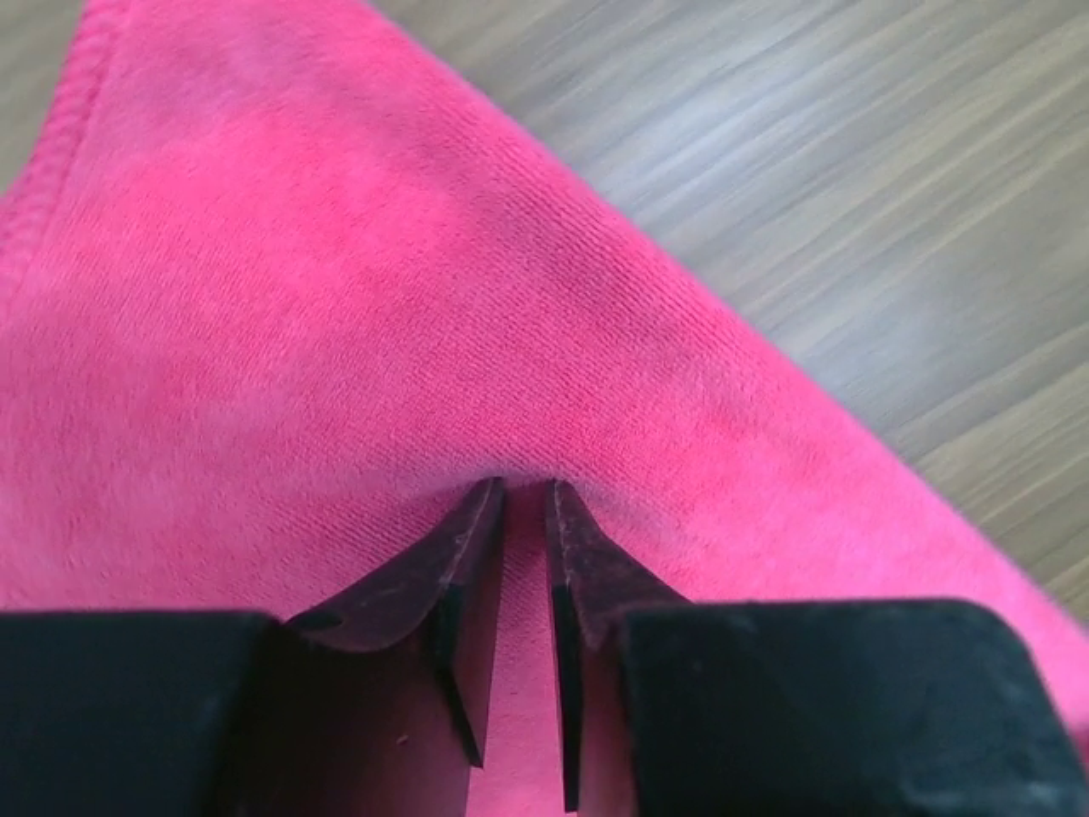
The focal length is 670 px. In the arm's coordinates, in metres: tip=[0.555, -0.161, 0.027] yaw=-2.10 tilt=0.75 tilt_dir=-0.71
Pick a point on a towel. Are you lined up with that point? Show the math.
Towel: pixel (341, 256)
Where the gripper would land if lowered vertically: (519, 483)
Gap right in the picture ≈ -0.037 m
Gap up in the picture ≈ 0.051 m
Picture right, in the arm's axes = (cos(yaw), sin(yaw)) = (cos(-2.10), sin(-2.10)) = (-0.505, -0.863)
Picture up, in the arm's axes = (-sin(yaw), cos(yaw)) = (0.863, -0.505)
Move = gap right × picture right + gap up × picture up = -0.037 × (-0.505, -0.863) + 0.051 × (0.863, -0.505) = (0.063, 0.006) m
Goal = tip + move = (0.555, -0.161) + (0.063, 0.006) = (0.618, -0.155) m
Distance to move = √(0.063² + 0.006²) = 0.063 m
Lined up (within 0.02 m)? 0.063 ≥ 0.02, so no
